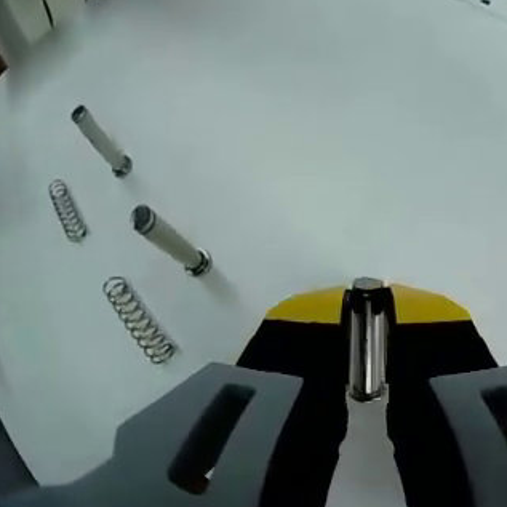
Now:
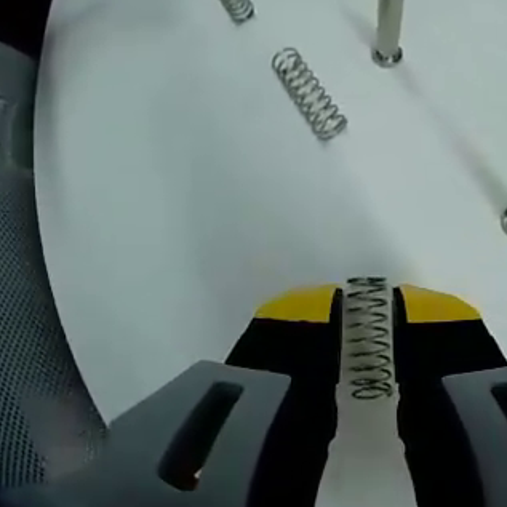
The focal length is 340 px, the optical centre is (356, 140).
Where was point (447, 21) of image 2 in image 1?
[253, 200]
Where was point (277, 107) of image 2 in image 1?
[124, 332]
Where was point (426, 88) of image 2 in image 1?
[239, 292]
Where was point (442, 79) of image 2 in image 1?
[253, 277]
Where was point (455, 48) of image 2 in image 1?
[263, 234]
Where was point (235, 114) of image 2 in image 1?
[97, 340]
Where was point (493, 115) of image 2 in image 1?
hidden
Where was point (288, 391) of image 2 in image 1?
on the gripper
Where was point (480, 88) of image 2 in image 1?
[294, 277]
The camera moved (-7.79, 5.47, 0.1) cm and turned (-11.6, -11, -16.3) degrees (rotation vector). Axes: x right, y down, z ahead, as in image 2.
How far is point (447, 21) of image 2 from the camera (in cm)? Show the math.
Match in image 1: (253, 200)
Lens distortion: too large to triangulate
Depth ≈ 19.0 cm
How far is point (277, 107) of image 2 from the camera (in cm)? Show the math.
Match in image 1: (124, 332)
Lens distortion: too large to triangulate
Depth ≈ 16.6 cm
